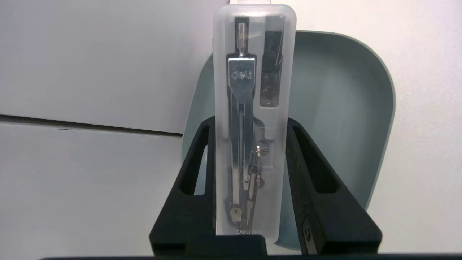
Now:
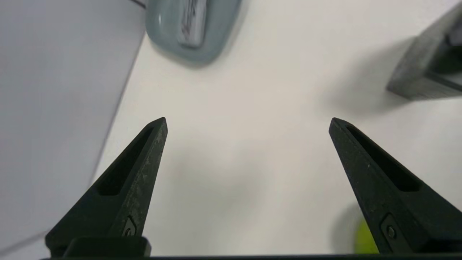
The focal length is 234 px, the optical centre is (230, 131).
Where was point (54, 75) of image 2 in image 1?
out of view
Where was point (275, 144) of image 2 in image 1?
out of view
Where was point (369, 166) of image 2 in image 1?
on the gripper
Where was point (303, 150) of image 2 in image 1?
out of view
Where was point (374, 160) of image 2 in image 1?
on the gripper
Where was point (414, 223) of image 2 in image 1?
on the gripper
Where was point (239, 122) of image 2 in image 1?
out of view
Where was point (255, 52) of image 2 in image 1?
[419, 205]
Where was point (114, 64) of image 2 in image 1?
[136, 235]
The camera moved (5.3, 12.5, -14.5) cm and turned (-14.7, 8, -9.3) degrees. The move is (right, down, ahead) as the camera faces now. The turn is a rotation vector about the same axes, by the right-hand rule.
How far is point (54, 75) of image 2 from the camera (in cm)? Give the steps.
In image 1: out of view, so can't triangulate
Depth ≈ 28.7 cm
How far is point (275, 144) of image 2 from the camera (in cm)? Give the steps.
In image 1: out of view, so can't triangulate
Depth ≈ 30.3 cm
